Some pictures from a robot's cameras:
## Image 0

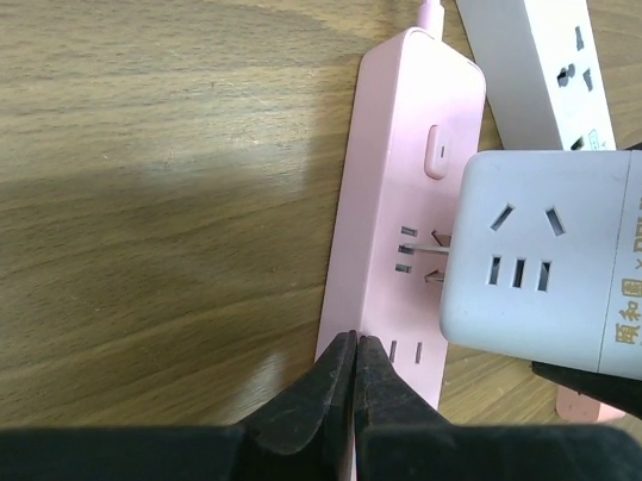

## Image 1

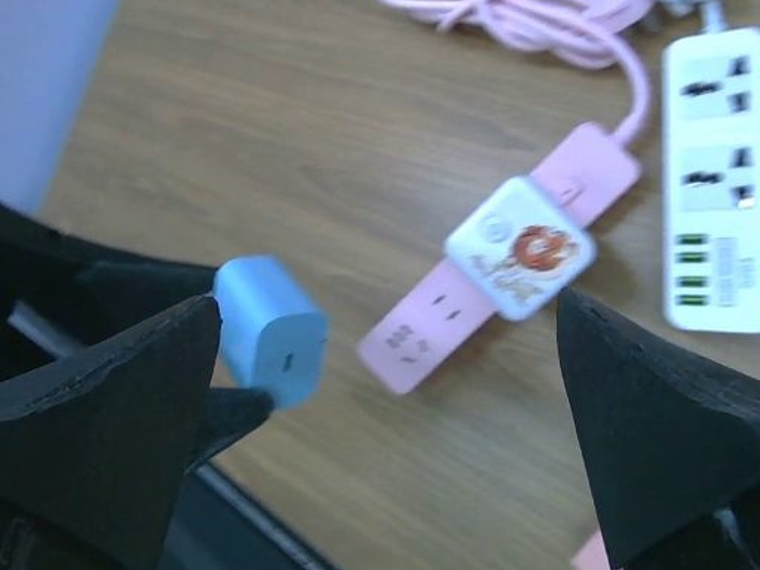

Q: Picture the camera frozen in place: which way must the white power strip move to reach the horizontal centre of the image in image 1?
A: Left
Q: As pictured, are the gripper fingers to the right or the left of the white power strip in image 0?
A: Left
